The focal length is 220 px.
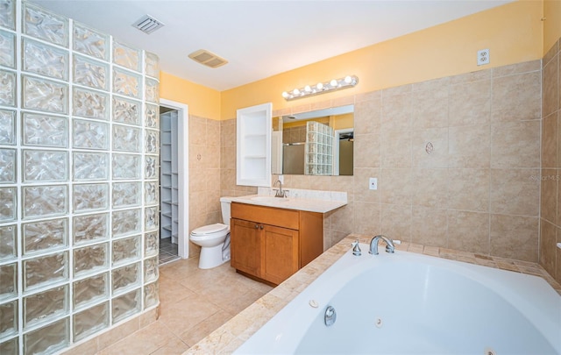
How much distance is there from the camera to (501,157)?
154 cm

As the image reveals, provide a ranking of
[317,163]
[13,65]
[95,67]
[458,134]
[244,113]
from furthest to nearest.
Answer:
[244,113] → [317,163] → [458,134] → [95,67] → [13,65]

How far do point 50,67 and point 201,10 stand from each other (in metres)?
1.00

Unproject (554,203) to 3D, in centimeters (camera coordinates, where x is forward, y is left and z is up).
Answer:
(126, -154, -15)

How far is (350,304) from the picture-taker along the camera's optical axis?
125 cm

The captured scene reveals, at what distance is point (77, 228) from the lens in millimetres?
1335

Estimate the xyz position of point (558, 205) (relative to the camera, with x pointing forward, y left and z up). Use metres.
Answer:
(1.21, -1.51, -0.15)

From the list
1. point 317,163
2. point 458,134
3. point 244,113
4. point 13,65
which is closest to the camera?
point 13,65

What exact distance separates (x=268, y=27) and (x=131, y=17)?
1.03 meters

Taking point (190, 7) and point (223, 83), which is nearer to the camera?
point (190, 7)

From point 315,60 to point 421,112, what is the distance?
117cm

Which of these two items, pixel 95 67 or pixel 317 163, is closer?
pixel 95 67

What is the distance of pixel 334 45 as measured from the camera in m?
2.04

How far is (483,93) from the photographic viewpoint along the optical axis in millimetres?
1593

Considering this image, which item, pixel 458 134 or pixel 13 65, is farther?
pixel 458 134

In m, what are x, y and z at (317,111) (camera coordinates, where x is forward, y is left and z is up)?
(2.34, -0.39, 0.69)

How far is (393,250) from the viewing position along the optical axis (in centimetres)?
162

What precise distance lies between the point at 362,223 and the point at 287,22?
71.5 inches

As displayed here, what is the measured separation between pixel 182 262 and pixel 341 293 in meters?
2.31

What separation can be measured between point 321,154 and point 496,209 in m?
1.42

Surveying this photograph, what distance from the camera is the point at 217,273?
2.52 metres

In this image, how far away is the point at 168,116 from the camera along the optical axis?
3.59 meters

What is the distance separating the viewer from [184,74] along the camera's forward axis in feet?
8.96
